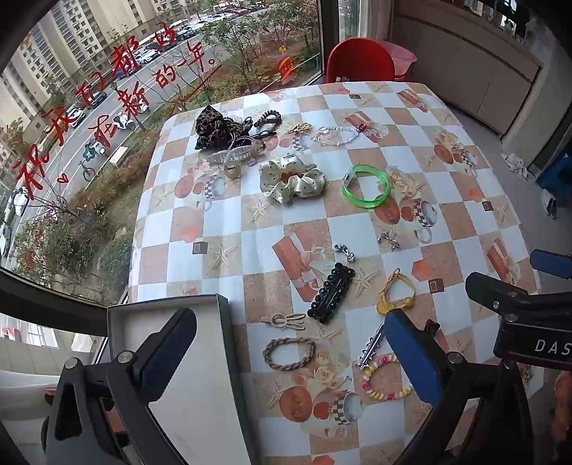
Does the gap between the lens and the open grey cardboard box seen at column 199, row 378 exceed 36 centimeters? no
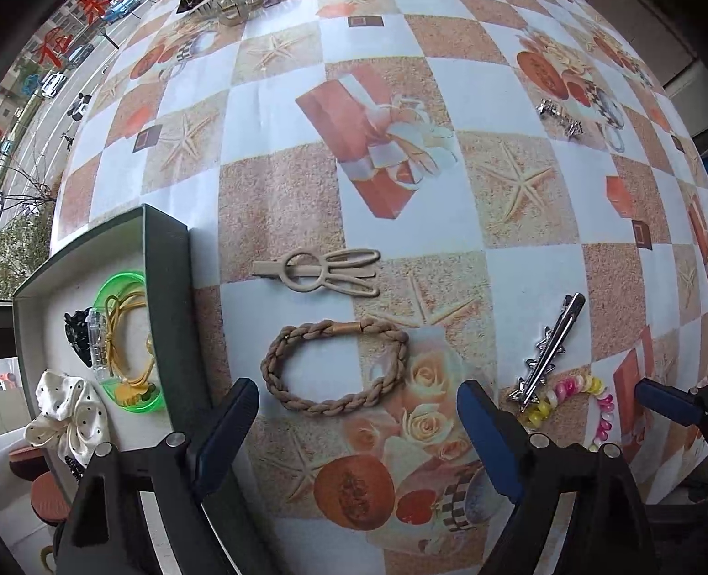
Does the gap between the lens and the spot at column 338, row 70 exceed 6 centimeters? yes
